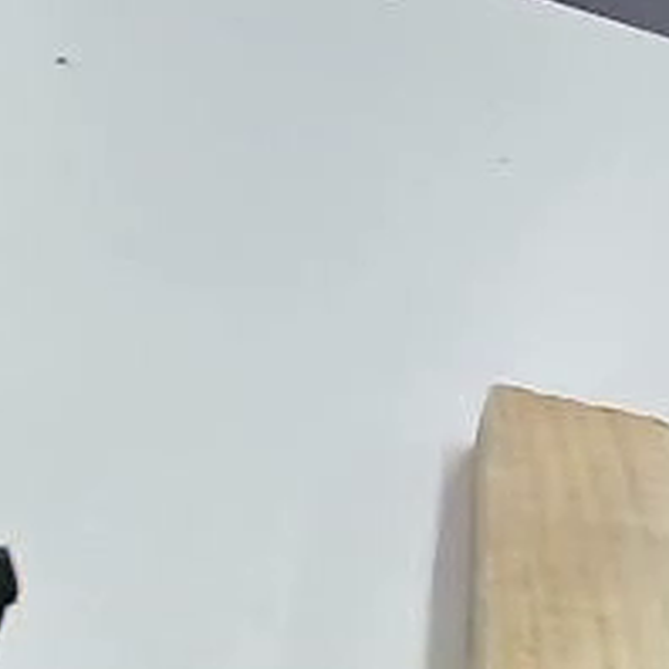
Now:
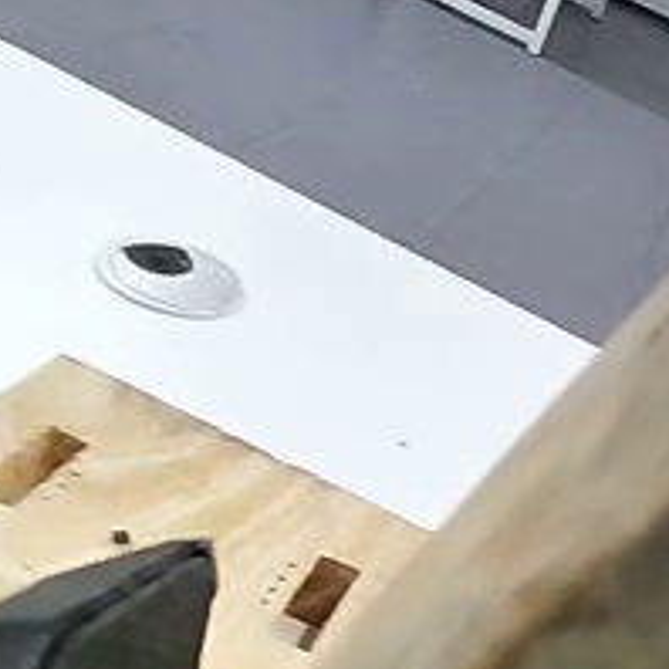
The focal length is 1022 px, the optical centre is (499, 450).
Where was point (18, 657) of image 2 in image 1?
on the gripper
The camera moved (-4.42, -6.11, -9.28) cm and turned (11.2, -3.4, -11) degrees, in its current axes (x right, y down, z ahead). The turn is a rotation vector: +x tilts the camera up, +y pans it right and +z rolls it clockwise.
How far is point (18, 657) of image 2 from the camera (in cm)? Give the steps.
Match in image 1: it moves with the camera, so can't triangulate
Estimated depth ≈ 7.0 cm
